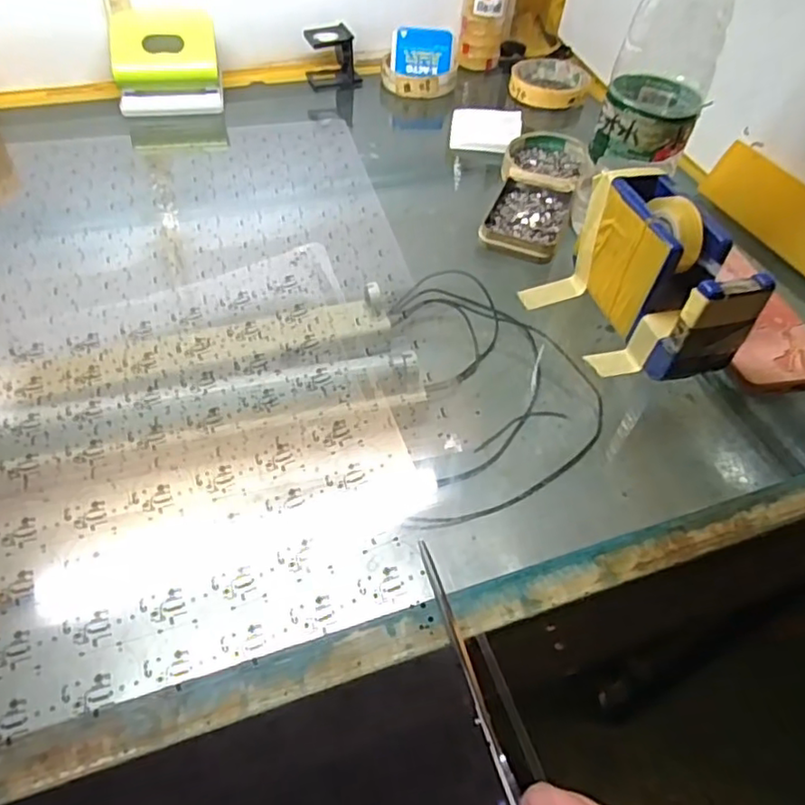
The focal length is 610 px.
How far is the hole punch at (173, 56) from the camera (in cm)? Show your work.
Opposite edges: (110, 63), (218, 63)
Physical span ≈ 10.8 cm
Apparent span = 218 - 110 = 108 px
Distance = focal length * physical span / apparent span = 610 * 10.8 / 108 = 61.0 cm
